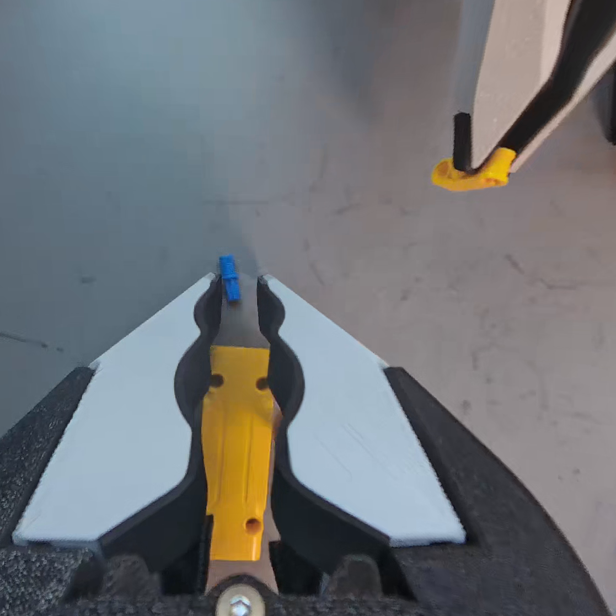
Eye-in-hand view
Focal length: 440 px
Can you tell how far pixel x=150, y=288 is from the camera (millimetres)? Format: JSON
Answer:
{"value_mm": 150}
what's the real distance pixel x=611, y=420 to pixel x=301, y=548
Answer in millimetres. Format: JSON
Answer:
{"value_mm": 156}
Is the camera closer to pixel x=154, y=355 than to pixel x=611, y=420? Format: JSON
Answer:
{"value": true}
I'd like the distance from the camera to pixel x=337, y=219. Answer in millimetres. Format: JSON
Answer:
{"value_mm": 165}
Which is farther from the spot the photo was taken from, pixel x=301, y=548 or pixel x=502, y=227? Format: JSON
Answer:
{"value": "pixel x=502, y=227"}
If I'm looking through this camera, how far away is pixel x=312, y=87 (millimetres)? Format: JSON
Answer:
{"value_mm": 164}
